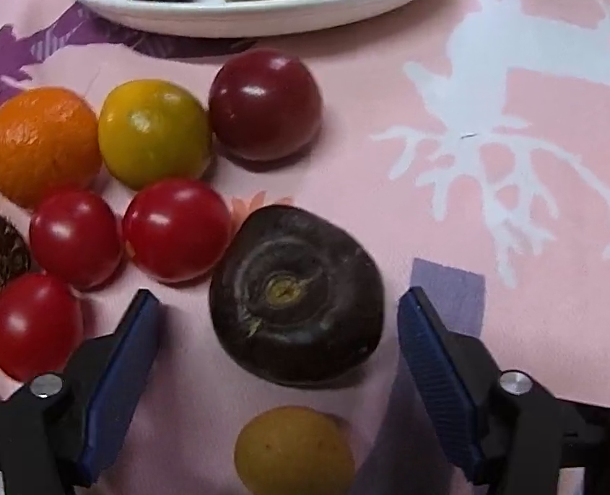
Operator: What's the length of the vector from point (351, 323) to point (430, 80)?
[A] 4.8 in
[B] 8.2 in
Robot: [A] 4.8 in
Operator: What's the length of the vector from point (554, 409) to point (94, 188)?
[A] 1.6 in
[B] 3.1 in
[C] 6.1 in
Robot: [C] 6.1 in
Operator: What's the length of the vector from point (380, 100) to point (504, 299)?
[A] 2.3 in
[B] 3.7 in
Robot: [B] 3.7 in
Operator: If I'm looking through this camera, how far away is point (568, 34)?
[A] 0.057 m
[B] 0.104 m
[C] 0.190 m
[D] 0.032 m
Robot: [C] 0.190 m
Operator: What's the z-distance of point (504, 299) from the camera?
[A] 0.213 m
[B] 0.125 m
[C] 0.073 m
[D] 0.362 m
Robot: [B] 0.125 m
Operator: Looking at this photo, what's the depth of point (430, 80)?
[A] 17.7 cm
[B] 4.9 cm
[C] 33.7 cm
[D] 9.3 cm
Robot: [A] 17.7 cm
